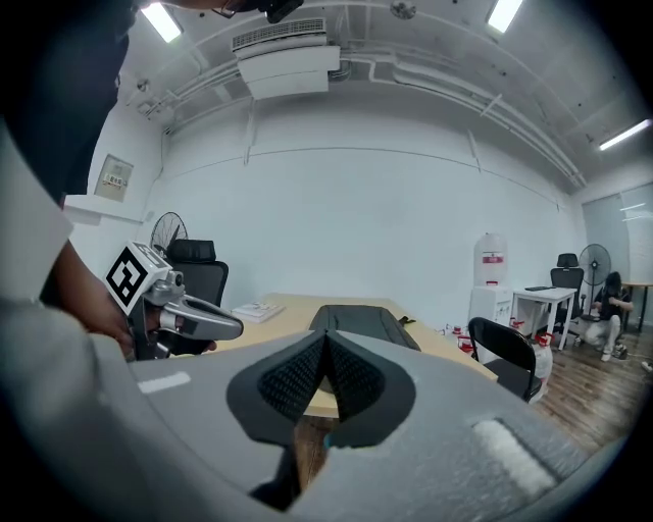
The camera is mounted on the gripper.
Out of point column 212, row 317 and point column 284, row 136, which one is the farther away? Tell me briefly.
Probably point column 284, row 136.
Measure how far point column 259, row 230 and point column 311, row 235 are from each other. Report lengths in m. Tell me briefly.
Estimated: 0.48 meters.
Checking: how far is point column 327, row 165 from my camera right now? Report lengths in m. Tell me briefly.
It's about 1.27 meters away.
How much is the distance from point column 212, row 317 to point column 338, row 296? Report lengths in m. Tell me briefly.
My estimate is 1.11 meters.
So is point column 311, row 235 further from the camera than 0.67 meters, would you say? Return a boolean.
True
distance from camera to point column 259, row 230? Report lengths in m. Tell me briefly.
Point column 259, row 230 sits about 1.31 meters away.
